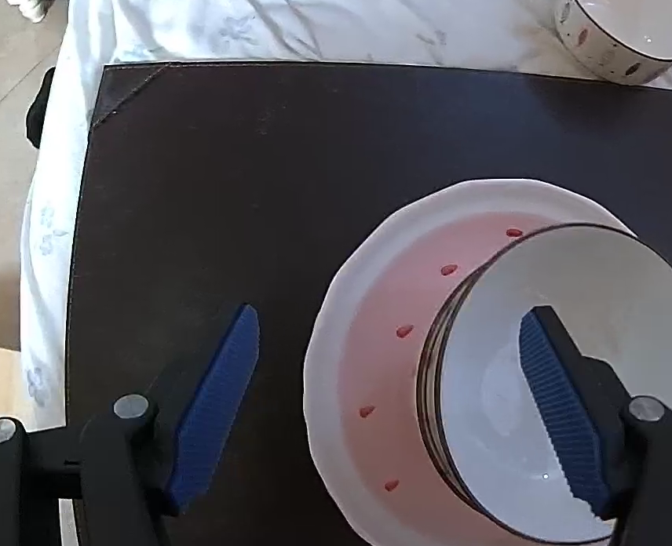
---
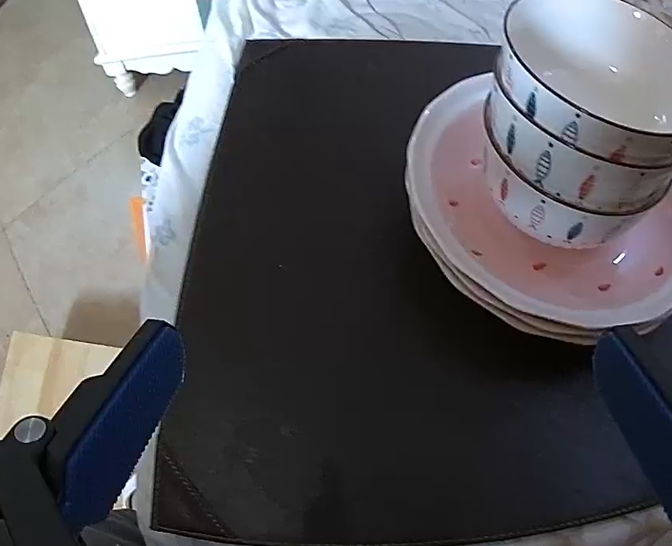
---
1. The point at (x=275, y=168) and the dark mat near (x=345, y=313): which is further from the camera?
the point at (x=275, y=168)
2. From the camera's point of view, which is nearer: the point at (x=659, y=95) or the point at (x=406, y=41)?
the point at (x=659, y=95)
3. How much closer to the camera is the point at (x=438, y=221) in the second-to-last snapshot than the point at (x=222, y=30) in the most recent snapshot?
18.0 cm
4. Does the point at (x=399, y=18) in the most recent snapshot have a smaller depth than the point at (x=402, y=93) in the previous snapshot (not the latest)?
nope
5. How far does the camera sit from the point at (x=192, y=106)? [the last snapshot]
37.2 cm
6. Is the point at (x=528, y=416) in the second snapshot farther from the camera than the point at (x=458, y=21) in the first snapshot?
nope
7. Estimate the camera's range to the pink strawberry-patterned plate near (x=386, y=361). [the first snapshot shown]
22.2 cm
